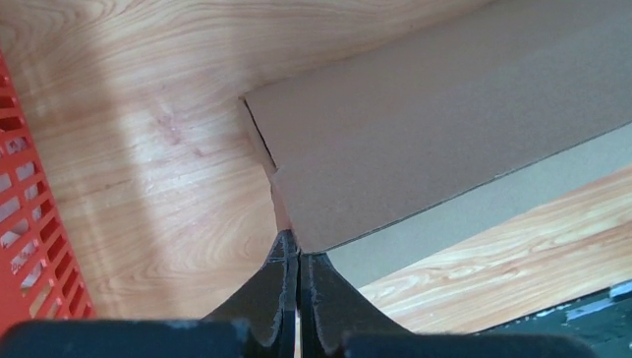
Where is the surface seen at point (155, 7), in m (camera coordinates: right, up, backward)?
(-0.118, 0.126, -0.309)

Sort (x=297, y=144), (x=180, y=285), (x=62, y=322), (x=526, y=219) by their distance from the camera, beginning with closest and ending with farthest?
(x=62, y=322), (x=297, y=144), (x=180, y=285), (x=526, y=219)

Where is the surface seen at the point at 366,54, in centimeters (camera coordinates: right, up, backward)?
(3.9, 9.8, -33.9)

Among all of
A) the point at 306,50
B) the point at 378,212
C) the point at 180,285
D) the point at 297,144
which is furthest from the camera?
the point at 180,285

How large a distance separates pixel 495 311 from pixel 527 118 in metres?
0.345

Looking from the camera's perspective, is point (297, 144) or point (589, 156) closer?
point (589, 156)

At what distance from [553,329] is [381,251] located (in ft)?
1.374

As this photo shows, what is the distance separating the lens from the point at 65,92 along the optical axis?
0.311 m

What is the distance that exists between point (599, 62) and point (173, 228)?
1.012ft

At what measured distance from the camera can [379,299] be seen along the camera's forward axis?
0.409 m

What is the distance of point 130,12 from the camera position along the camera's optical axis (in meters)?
0.307

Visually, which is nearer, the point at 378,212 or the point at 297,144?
the point at 378,212

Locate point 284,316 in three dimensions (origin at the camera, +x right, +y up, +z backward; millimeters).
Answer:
(-6, -25, -78)

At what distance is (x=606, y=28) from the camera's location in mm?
179

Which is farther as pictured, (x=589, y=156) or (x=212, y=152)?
(x=212, y=152)

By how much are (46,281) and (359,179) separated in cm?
23.0

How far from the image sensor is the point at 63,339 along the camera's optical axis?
3.1 cm

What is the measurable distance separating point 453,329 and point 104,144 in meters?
0.373

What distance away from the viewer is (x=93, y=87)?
1.031 ft

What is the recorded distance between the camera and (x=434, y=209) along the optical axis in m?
0.140

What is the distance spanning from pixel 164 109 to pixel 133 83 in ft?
0.097

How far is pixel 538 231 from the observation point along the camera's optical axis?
425mm

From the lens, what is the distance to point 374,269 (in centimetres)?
14.3
